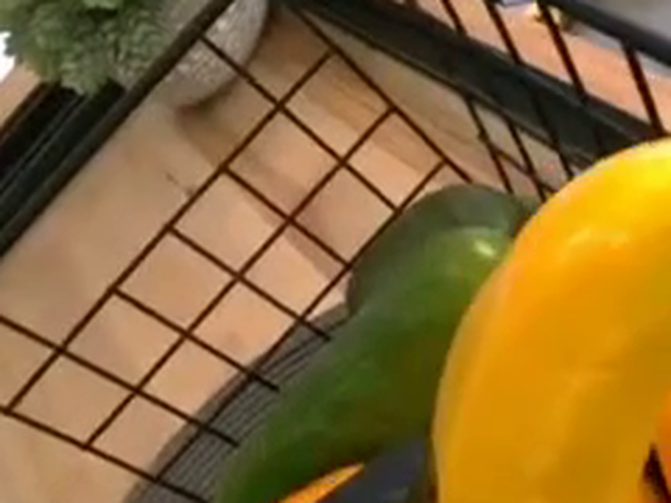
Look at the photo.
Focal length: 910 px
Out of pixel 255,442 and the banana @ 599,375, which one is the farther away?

Pixel 255,442.

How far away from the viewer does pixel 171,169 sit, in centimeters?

51.7 centimeters.

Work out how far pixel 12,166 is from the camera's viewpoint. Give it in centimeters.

60.7 centimeters.

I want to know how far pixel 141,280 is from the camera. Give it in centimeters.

48.0 centimeters.

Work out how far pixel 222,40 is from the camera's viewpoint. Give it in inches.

19.2 inches.

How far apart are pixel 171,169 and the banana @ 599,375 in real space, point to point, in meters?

0.415 meters.

